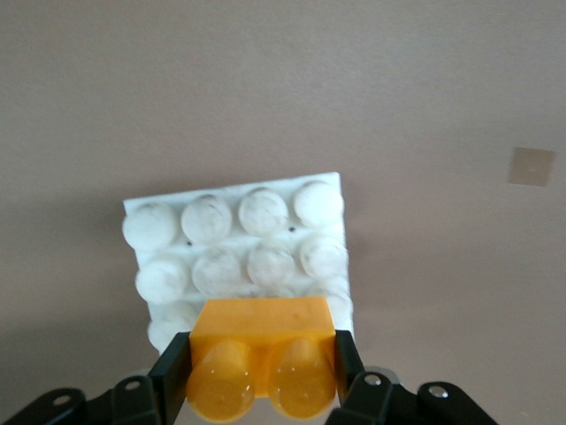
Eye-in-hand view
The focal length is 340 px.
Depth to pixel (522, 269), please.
About 23.4 cm.
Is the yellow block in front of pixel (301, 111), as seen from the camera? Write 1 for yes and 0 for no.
1
